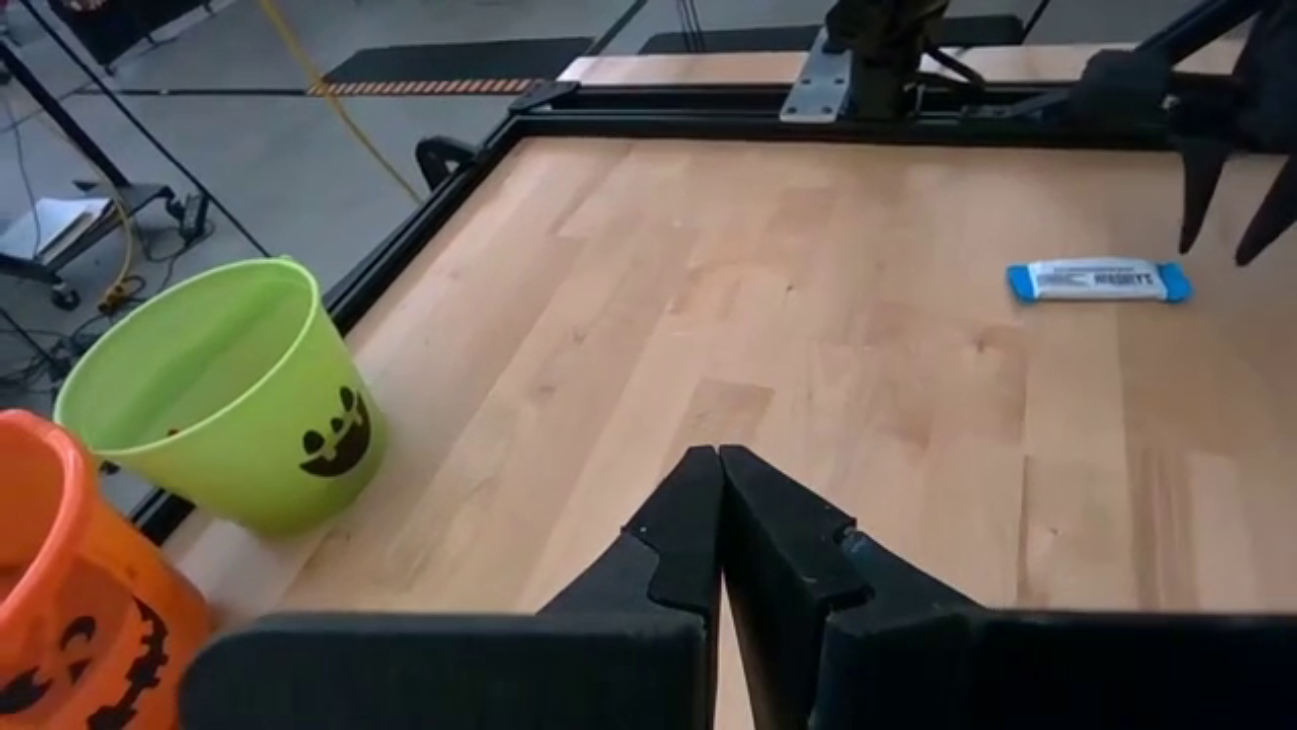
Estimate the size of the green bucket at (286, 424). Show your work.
True span ≈ 16.3 cm
Edge pixels: (159, 296), (277, 533)
Span in pixels = √((277 − 159)² + (533 − 296)²) = 265 px
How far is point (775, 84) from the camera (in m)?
0.640
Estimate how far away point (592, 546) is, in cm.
36.2
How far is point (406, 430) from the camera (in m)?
0.449
